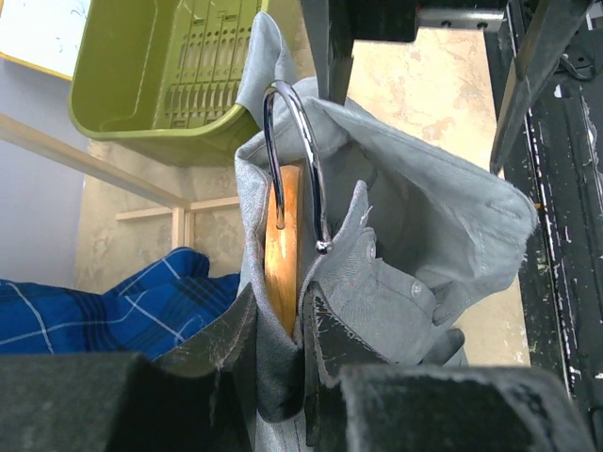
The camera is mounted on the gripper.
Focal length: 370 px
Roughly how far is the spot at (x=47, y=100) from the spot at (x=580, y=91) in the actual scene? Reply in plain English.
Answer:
Best guess: 81.7 centimeters.
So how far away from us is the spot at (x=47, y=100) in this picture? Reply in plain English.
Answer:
Looks like 62.6 centimeters.
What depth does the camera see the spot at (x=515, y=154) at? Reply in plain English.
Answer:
Somewhere near 48.6 centimeters.
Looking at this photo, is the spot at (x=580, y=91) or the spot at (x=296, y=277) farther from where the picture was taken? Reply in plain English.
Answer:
It would be the spot at (x=580, y=91).
